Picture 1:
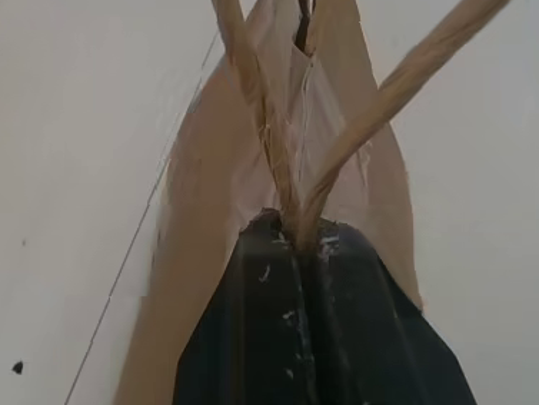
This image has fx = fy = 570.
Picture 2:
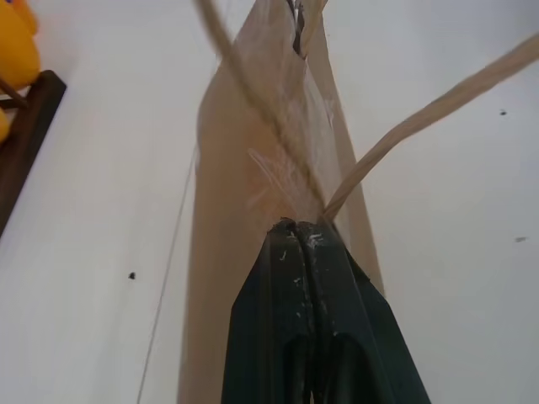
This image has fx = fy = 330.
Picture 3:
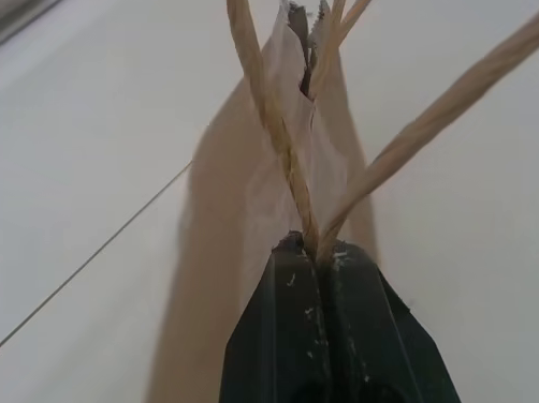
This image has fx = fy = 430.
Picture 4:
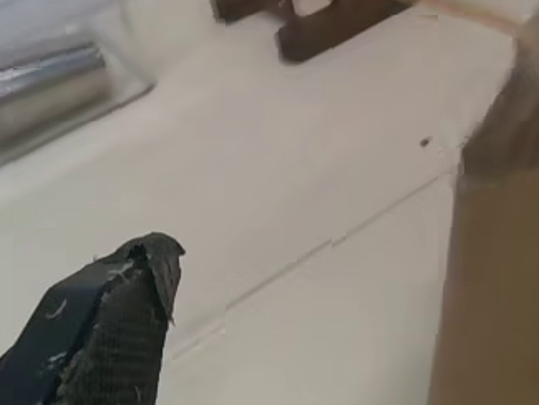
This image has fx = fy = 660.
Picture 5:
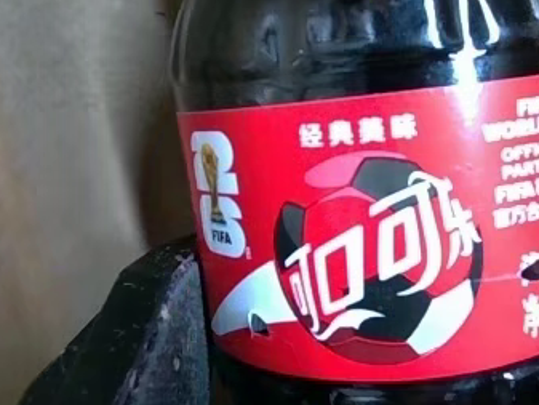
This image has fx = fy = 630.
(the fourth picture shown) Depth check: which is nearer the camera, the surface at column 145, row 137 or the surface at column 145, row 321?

surface at column 145, row 321

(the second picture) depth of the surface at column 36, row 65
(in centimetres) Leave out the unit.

31.5

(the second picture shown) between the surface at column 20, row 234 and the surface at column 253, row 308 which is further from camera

surface at column 20, row 234

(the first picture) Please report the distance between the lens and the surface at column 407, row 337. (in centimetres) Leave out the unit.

6.5

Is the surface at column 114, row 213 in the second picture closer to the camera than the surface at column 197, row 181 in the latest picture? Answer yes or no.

No.

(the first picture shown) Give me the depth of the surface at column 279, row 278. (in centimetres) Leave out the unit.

7.1

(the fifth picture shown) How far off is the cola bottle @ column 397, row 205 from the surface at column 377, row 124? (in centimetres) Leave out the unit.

0.9

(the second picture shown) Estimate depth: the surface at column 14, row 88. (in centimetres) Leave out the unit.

30.7

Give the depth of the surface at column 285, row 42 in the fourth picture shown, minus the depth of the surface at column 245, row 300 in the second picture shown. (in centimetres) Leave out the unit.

38.2

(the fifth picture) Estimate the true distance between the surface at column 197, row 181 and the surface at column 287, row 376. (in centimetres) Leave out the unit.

2.7

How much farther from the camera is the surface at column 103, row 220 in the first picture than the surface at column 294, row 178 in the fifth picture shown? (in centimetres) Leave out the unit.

20.3

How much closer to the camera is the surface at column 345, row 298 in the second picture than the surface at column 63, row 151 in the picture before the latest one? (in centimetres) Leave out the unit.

37.2

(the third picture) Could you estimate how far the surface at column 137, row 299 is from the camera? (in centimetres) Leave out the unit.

24.4

